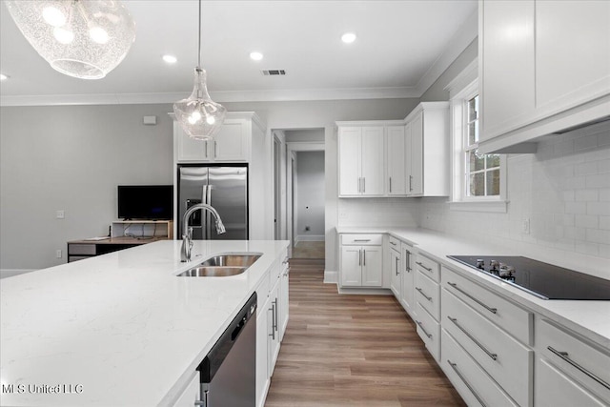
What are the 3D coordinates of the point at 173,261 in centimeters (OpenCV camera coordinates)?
(-82, 37, 190)

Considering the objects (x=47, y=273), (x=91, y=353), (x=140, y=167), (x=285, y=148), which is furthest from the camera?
(x=285, y=148)

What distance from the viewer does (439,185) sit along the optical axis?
3479 millimetres

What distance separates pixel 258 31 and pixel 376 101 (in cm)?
223

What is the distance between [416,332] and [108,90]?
206 inches

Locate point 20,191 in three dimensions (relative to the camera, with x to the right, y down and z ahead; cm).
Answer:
(-455, -20, 483)

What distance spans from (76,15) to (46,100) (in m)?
4.86

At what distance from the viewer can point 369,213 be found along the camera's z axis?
455 centimetres

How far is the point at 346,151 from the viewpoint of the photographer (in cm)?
424

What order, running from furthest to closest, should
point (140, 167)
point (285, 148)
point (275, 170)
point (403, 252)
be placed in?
point (285, 148) > point (275, 170) > point (140, 167) > point (403, 252)

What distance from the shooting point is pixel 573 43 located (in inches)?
49.3

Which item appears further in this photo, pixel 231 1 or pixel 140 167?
pixel 140 167

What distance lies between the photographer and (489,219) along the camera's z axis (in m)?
2.56

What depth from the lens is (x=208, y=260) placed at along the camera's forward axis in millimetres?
2088

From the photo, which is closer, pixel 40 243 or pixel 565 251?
pixel 565 251

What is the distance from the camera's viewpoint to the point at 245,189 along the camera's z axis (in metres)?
3.99

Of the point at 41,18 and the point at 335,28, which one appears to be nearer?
the point at 41,18

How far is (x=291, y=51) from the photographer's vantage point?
3.37 m

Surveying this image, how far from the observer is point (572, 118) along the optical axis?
126 cm

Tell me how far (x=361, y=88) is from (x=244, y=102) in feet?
5.87

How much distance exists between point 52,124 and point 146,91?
65.4 inches

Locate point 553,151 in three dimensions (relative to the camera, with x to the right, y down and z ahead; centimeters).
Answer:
(152, -32, 184)

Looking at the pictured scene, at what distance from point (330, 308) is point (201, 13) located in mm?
3261
